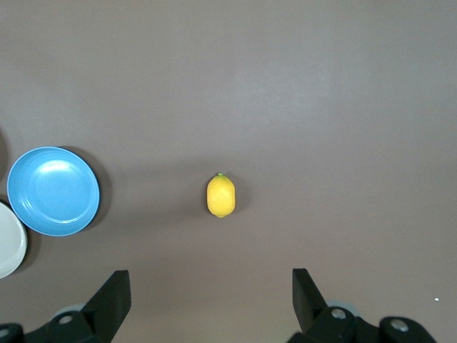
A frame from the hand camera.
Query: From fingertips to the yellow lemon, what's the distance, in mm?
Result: Approximately 395 mm.
